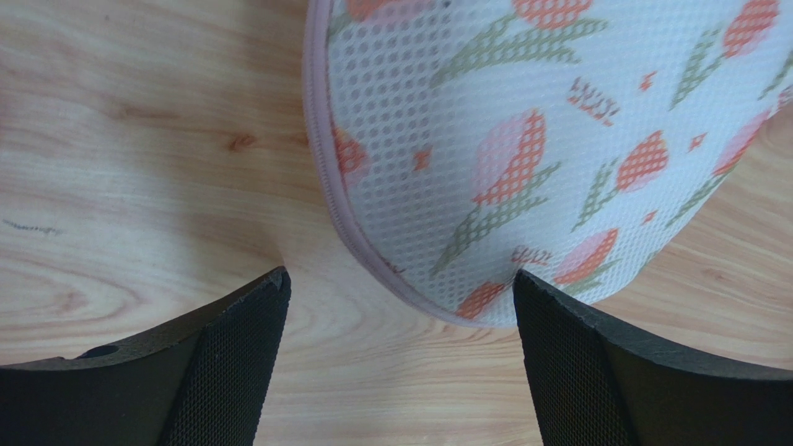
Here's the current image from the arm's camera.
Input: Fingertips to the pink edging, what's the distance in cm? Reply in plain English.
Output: approx 8.6 cm
